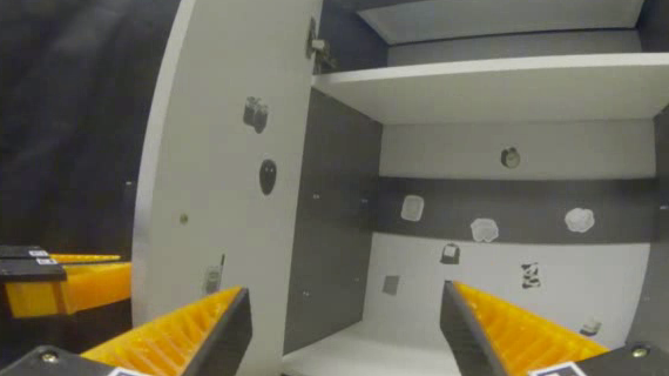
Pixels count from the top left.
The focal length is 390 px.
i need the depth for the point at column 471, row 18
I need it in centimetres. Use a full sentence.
In camera coordinates, the point at column 471, row 18 has a depth of 48.5 centimetres.
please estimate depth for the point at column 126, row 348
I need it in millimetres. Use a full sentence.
In this image, the depth of the point at column 126, row 348 is roughly 94 millimetres.
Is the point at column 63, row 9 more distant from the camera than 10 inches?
yes
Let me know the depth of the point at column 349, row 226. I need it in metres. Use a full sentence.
From the lens, the point at column 349, row 226 is about 0.600 metres away.
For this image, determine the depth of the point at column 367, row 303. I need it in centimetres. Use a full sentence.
The distance between the lens and the point at column 367, row 303 is 69.1 centimetres.
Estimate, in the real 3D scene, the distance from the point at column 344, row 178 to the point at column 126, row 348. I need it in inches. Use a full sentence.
The actual distance between the point at column 344, row 178 and the point at column 126, row 348 is close to 19.2 inches.
